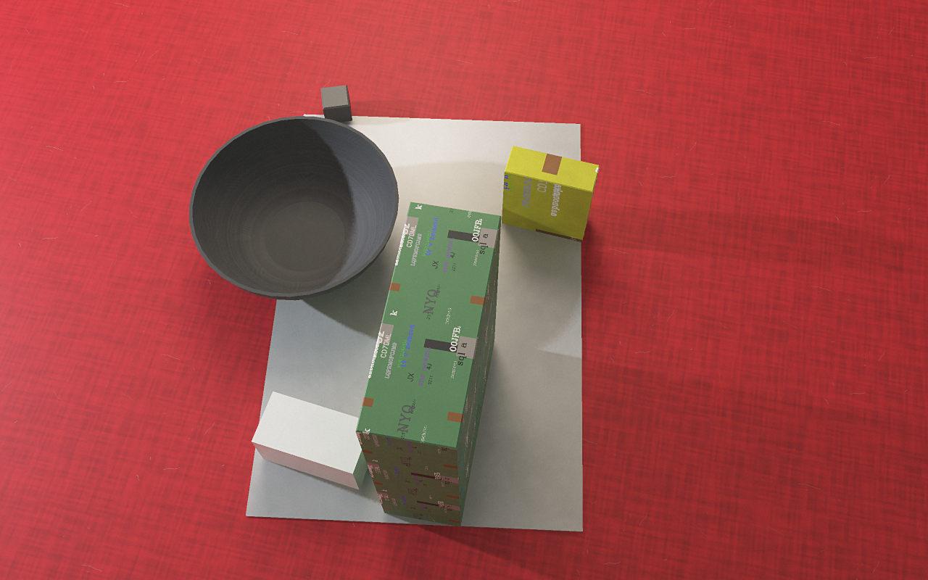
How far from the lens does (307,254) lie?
0.86m

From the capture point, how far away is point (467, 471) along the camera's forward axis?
0.74 m

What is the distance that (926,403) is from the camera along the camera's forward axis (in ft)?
2.64

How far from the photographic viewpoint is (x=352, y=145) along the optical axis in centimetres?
86.2

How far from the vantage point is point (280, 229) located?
0.88 meters

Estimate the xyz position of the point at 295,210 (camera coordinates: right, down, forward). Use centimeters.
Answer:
(-15.4, -7.2, 88.3)

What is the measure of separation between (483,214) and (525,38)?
397mm

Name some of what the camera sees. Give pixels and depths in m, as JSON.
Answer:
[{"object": "box", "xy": [432, 363], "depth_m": 0.592}, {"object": "block", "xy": [311, 440], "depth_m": 0.743}]

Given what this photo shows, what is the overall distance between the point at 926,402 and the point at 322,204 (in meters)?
0.55

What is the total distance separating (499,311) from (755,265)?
9.13 inches

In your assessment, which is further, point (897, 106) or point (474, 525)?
point (897, 106)

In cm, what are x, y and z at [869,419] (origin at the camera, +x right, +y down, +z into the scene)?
(33.4, 10.7, 79.9)

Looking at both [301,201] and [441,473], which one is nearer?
[441,473]

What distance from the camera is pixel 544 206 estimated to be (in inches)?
32.84

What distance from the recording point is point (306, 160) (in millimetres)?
883

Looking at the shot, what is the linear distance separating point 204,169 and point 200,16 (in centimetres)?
24.0

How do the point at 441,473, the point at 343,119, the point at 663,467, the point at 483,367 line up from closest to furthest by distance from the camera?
the point at 441,473 < the point at 483,367 < the point at 663,467 < the point at 343,119

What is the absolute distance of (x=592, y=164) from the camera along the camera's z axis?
0.80 m
